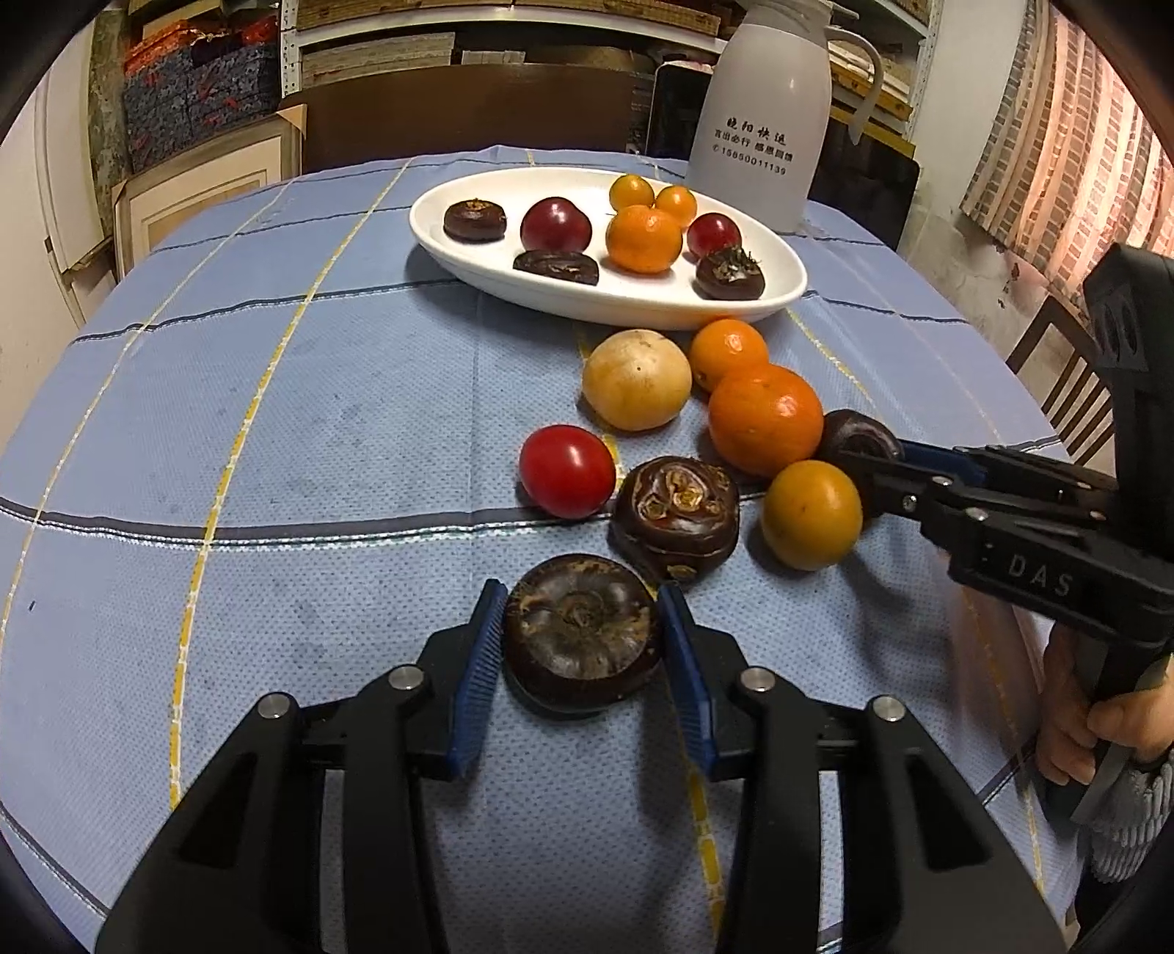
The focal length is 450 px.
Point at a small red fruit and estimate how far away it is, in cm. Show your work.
Position in the image: (569, 468)
Edge pixels: (519, 471), (615, 471)
Size in the image = 615 - 519 = 96 px
Physical size ~ 3.0 cm
Distance = focal length * physical size / size in the image = 450 * 3.0 / 96 = 14.1 cm
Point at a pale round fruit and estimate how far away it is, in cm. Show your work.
Position in the image: (637, 379)
Edge pixels: (601, 344), (674, 417)
Size in the image = sqrt((674 - 601)**2 + (417 - 344)**2) = 103 px
Physical size ~ 3.9 cm
Distance = focal length * physical size / size in the image = 450 * 3.9 / 103 = 17.0 cm
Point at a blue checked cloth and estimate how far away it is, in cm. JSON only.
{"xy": [368, 508], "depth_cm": 14.4}
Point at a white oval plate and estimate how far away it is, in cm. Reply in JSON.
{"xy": [666, 303], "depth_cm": 17.7}
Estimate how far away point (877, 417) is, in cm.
21.2
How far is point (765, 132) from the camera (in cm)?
31.5
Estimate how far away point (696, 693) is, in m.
0.074
